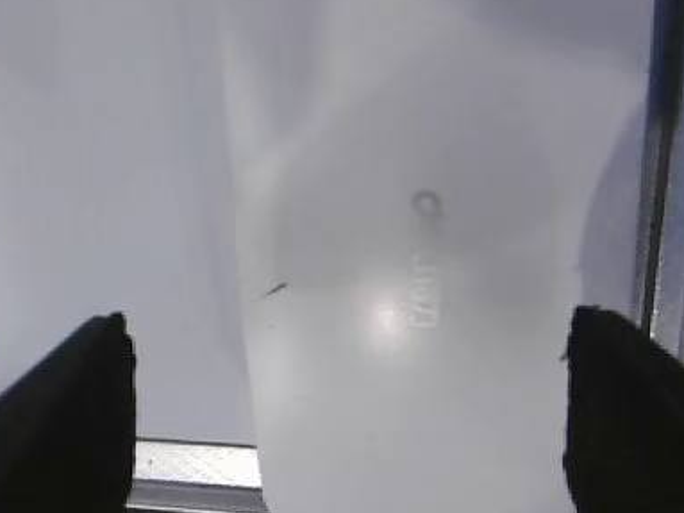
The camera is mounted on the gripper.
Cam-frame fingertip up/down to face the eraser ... up
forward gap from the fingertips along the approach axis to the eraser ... 1in
